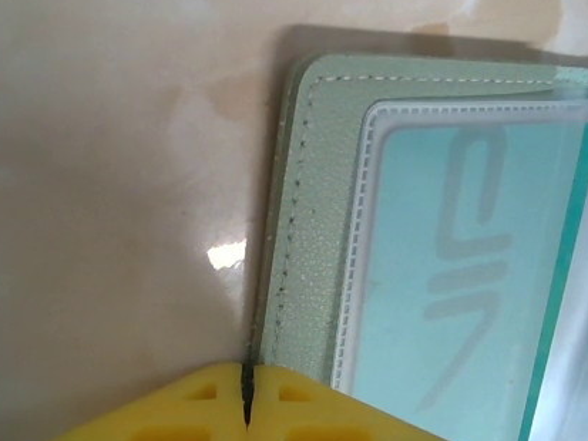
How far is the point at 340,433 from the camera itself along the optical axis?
2.85 inches

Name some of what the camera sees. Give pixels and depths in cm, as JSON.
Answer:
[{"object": "teal card", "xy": [460, 272], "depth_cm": 10.9}, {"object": "card holder", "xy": [318, 214], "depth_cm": 8.7}]

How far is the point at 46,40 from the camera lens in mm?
60

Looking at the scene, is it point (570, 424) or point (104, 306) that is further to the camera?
point (570, 424)

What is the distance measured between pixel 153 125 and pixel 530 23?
0.249 feet

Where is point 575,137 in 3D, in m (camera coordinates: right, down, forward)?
(0.058, -0.017, 0.119)

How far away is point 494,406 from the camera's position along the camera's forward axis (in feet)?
0.435

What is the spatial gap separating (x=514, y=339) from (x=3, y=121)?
0.367 ft

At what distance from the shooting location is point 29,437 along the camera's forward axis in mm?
76

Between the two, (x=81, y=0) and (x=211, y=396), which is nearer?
(x=81, y=0)

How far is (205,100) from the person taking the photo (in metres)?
0.074

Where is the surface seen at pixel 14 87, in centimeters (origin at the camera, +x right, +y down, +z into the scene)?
(-3.1, -1.5, 6.0)

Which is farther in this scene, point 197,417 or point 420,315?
point 420,315

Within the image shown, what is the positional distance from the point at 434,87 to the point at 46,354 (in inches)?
2.80

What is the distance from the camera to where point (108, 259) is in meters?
0.074

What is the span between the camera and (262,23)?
75 millimetres

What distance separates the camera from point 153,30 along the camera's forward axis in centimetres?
6.6

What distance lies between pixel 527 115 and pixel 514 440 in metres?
0.082
